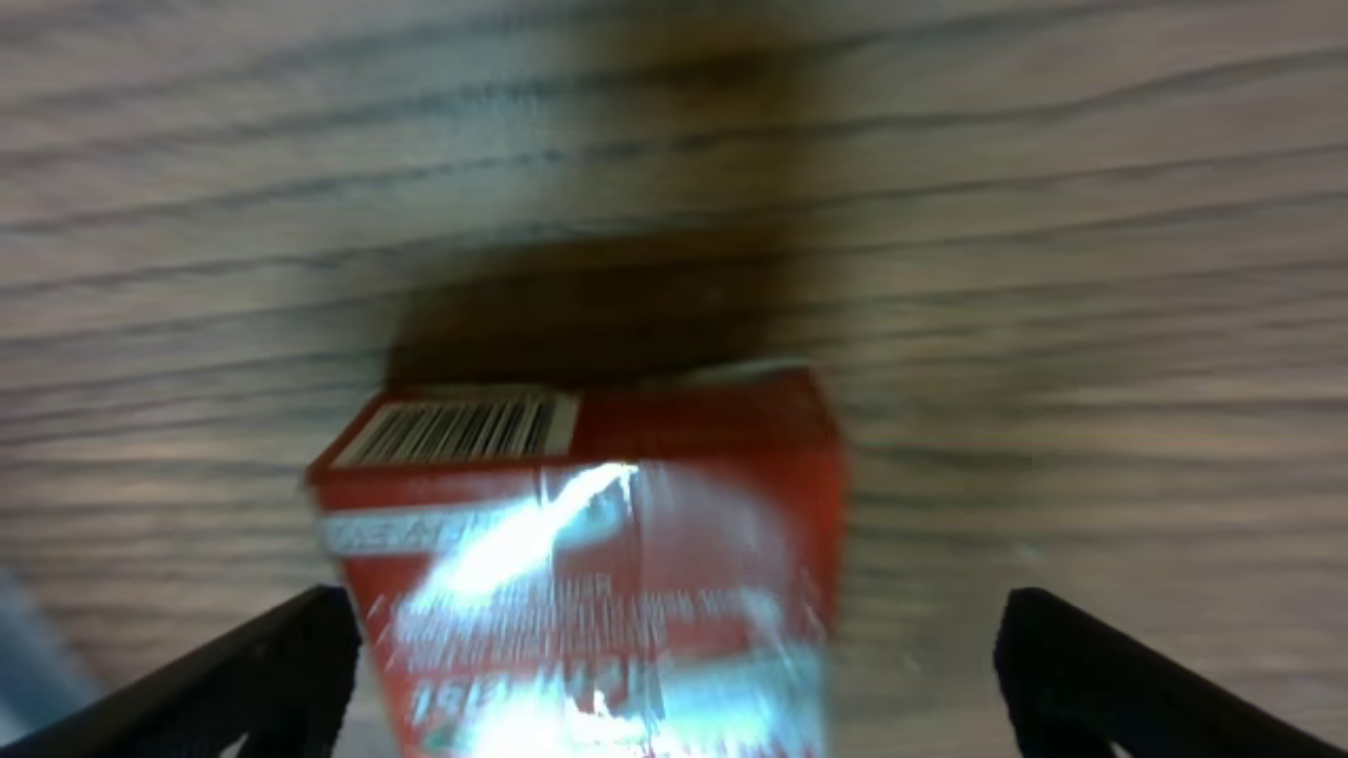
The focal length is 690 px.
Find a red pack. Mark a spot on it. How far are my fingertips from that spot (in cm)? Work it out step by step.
Where the fingertips would meet: at (666, 627), depth ≈ 9.5 cm
Red pack: at (582, 537), depth ≈ 8.7 cm
Forward = object depth − fingertip depth = 8.7 − 9.5 = -0.8 cm
Right of the fingertips ≈ -1.1 cm
Down from the fingertips ≈ -1.4 cm
Straight-line distance = √(forward² + right² + down²) = √((-0.8)² + (-1.1)² + (-1.4)²) = 2.0 cm
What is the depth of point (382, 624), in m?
0.090
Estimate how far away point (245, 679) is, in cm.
7.2
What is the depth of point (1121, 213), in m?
0.103
